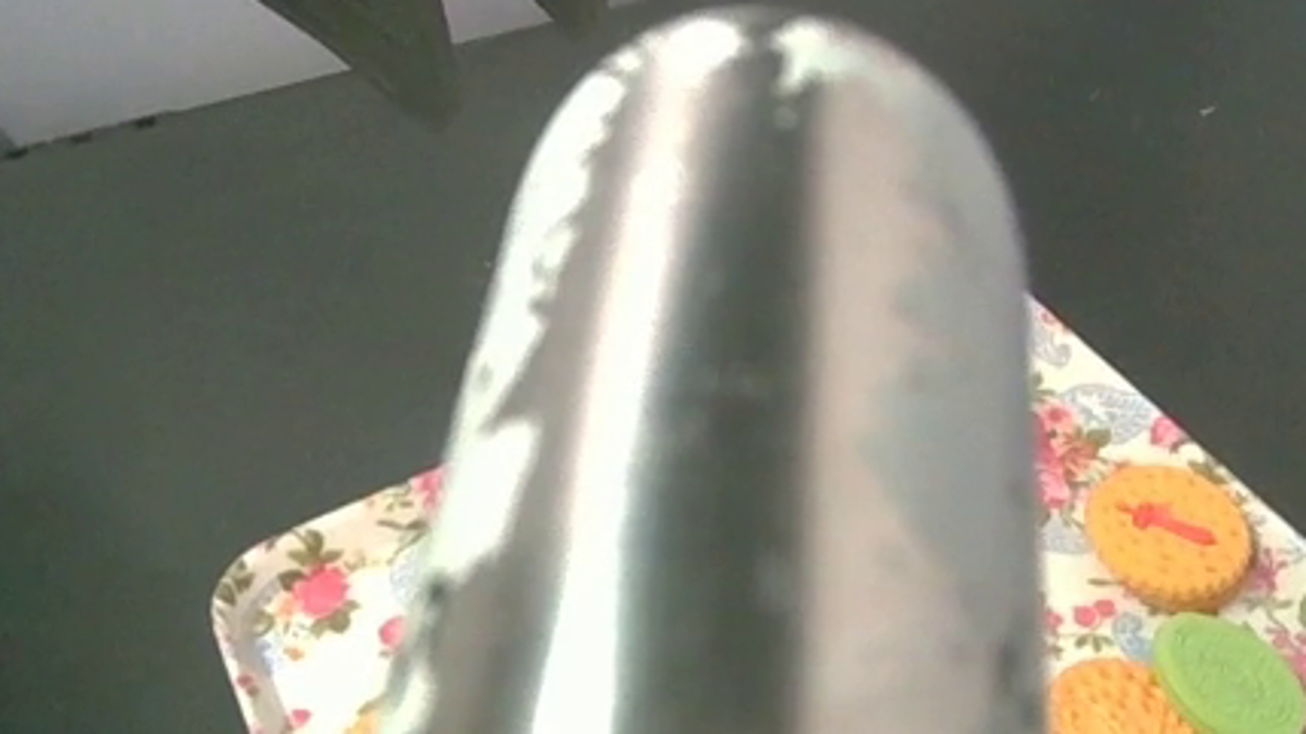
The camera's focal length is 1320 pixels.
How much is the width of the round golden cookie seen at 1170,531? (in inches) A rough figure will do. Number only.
2

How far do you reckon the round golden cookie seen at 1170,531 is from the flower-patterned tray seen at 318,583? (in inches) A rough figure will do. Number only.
10

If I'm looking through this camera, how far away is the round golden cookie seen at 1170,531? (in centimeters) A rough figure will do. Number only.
40

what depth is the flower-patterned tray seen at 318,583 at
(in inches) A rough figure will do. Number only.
16

